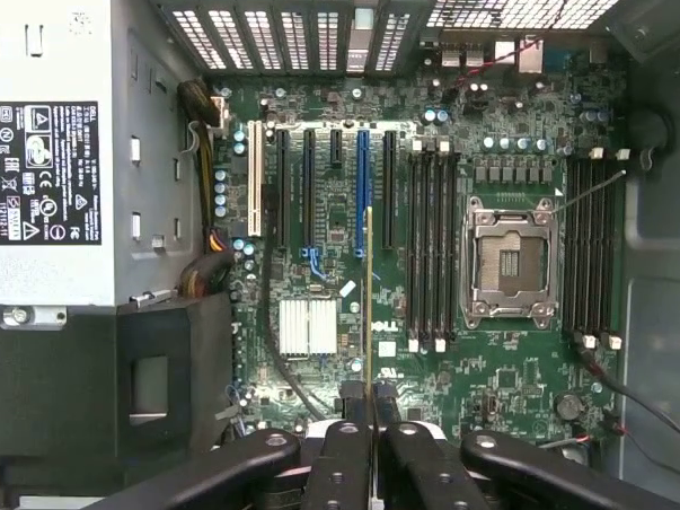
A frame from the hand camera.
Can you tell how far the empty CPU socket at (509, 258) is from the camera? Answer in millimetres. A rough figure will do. Around 349 millimeters.
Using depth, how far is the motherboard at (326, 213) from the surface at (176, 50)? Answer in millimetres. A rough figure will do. Around 150 millimeters.
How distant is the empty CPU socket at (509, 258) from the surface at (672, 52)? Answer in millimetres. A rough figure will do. Around 164 millimeters.
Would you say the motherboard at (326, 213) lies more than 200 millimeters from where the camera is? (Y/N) Y.
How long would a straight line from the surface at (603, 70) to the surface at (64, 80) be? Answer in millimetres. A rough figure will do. Around 369 millimeters.
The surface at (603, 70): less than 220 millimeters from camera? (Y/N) N.
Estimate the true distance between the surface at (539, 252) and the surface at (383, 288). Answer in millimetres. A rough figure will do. Around 125 millimeters.
